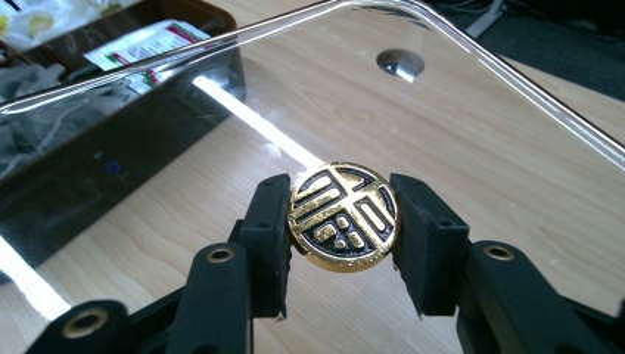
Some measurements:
Estimate the distance between the camera and the surface at (442, 78). In mm, please. Reply in plain English.
Answer:
Depth: 319 millimeters.
How far does the camera sit from the surface at (156, 139) (mm)? Reply in plain English.
Answer:
The depth is 225 millimeters.
Report the point-to-point distance between the surface at (442, 78) and the surface at (494, 207). In mm, please. Reply in plain English.
Answer:
Around 149 millimeters.
Does the surface at (142, 157) lie beyond 120 millimeters of the camera?
Answer:
yes
